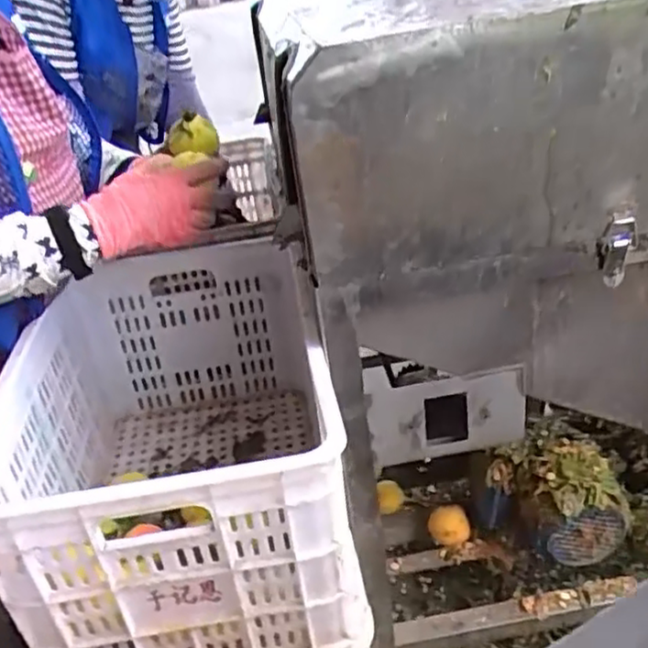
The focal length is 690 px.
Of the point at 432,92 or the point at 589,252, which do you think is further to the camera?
the point at 589,252

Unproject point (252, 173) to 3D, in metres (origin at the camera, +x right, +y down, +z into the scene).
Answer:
(-0.153, -0.320, 1.494)

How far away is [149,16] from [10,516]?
88.8 centimetres

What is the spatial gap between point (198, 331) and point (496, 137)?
588 millimetres

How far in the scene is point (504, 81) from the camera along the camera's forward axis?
0.64 metres

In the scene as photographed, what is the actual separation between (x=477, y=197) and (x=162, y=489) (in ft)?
1.40

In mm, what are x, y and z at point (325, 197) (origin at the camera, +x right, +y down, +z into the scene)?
(2, -119, 663)

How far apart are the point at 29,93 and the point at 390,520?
90.8 centimetres

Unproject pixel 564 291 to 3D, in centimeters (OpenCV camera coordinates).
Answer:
(27.5, -3.7, 79.1)

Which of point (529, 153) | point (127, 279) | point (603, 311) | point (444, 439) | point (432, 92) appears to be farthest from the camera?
point (127, 279)

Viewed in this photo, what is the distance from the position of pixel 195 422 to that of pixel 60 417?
28.3 cm

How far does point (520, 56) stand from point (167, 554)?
55.8 centimetres

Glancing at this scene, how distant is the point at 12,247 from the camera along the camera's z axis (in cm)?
71.3

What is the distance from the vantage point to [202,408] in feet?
3.74

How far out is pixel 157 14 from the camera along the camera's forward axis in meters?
1.16

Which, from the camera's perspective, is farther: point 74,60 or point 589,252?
point 74,60

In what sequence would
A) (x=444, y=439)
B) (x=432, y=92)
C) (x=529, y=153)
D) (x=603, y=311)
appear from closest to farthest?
(x=432, y=92), (x=529, y=153), (x=603, y=311), (x=444, y=439)

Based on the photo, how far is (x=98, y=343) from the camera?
104.9cm

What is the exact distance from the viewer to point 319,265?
0.70 metres

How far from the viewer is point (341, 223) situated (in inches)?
26.32

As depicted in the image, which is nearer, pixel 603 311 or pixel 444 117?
pixel 444 117

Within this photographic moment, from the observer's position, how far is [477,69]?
629 millimetres

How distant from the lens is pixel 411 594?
1694mm
